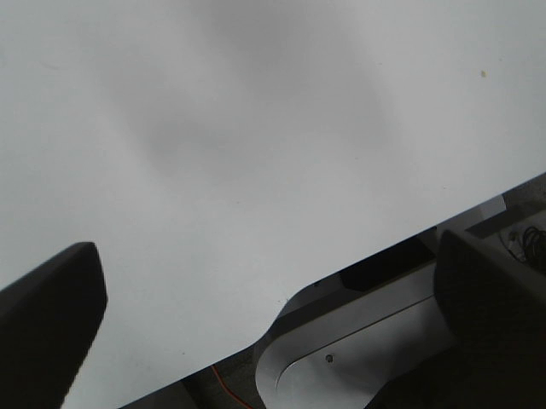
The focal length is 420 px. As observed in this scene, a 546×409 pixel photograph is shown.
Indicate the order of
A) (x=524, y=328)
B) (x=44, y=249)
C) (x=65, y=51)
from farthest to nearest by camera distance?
1. (x=44, y=249)
2. (x=65, y=51)
3. (x=524, y=328)

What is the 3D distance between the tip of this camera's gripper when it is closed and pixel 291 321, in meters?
0.47

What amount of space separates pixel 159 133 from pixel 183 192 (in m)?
0.04

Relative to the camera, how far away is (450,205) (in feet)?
1.02

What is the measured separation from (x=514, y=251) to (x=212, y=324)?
41.2 centimetres

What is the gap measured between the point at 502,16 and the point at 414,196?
0.437 ft

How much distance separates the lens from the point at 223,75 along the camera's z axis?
27.0cm

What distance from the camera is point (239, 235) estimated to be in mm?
295

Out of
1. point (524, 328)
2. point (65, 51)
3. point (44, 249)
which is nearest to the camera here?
point (524, 328)

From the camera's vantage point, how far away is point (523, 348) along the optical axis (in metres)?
0.09

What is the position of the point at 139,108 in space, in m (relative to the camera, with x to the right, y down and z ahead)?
(-0.084, -0.049, 0.268)

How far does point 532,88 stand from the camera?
0.30m

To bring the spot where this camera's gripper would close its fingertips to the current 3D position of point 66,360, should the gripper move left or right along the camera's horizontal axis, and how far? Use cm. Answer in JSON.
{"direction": "left", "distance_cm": 4.9}

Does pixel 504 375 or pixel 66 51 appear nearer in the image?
pixel 504 375

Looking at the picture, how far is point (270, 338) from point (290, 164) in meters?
0.34

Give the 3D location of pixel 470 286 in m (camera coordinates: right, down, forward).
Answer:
(0.050, 0.025, 0.106)

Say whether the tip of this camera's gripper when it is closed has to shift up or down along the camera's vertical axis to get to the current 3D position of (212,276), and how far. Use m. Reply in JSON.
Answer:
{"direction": "down", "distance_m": 0.033}

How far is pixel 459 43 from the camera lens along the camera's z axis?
28.5 centimetres

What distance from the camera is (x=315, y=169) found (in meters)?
0.29

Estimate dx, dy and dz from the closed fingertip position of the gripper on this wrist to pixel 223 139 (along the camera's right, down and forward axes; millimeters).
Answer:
(-32, -63, 158)

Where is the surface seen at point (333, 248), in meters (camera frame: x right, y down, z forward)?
(0.045, 0.045, 0.305)

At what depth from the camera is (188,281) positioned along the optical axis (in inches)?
11.69

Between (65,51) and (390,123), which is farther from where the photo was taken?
(390,123)

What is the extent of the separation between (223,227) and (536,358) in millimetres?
226

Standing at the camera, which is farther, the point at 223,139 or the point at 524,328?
the point at 223,139

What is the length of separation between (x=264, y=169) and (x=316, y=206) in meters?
0.05

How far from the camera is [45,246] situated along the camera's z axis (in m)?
0.28
